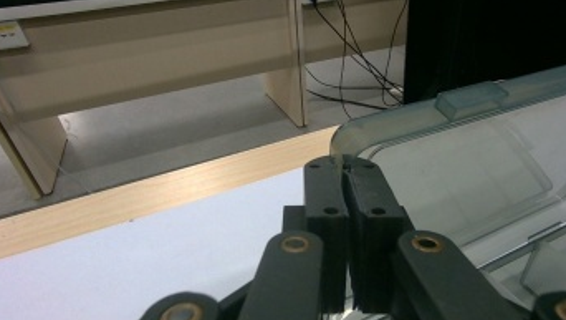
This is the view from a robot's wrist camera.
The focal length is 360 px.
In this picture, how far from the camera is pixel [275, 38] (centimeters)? 162.8
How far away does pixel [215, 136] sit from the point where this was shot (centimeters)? 191.7
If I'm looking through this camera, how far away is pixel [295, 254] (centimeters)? 6.8
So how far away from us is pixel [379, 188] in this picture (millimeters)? 89
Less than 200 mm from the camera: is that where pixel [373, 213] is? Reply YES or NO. YES
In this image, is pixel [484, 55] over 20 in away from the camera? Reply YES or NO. YES
